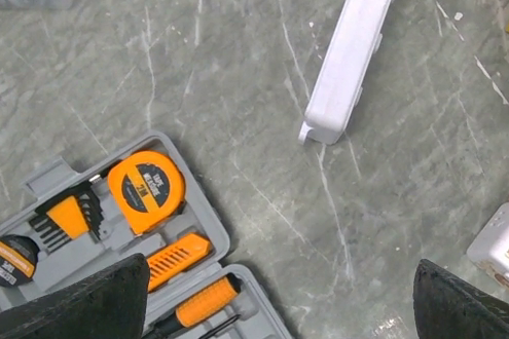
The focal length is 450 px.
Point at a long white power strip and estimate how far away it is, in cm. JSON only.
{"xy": [356, 39], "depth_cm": 30.8}
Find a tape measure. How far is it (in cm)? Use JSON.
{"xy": [144, 180], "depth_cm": 36.4}
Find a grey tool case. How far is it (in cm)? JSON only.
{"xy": [71, 258], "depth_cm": 37.6}
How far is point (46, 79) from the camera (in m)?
0.395
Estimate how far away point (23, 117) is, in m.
0.395
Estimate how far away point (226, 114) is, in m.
0.390
